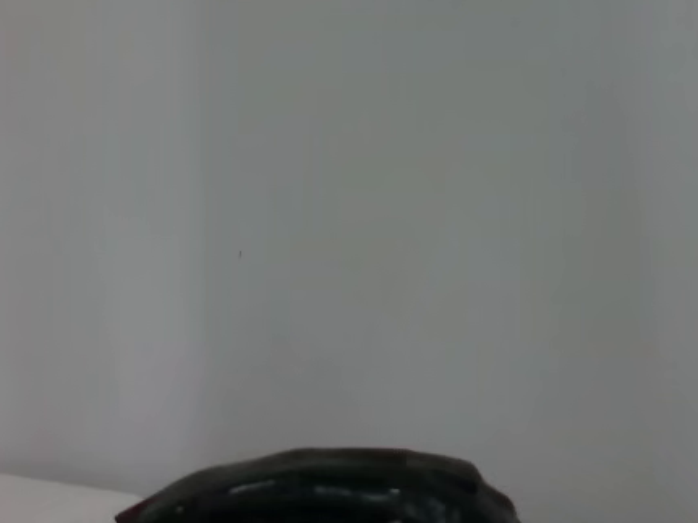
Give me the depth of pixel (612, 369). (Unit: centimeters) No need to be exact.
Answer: Approx. 44 cm
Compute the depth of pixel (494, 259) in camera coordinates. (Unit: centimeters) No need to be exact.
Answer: Approx. 46 cm
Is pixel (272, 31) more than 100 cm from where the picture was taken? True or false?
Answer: False
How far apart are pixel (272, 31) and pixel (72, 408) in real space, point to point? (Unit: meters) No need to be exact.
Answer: Approx. 0.28 m
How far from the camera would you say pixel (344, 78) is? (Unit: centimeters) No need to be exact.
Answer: Approx. 49 cm
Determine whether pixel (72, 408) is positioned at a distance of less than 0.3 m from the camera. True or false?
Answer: False
